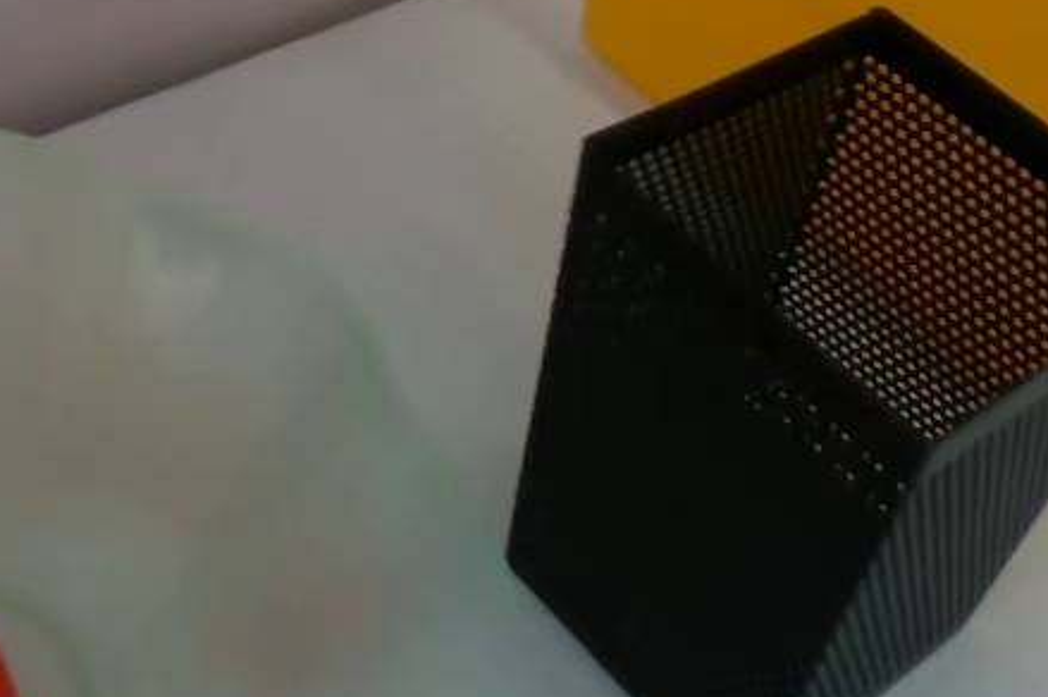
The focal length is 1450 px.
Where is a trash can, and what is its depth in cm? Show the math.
Position in the image: (860, 304)
Opposite edges: (588, 643), (989, 85)
Apparent size = sqrt((989 - 588)^2 + (643 - 85)^2) = 687 px
True size: about 12.6 cm
Depth = focal length * true size / apparent size = 1450 * 12.6 / 687 = 26.6 cm
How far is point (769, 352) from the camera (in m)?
0.21
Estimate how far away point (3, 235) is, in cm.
26.8
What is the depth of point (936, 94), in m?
0.25
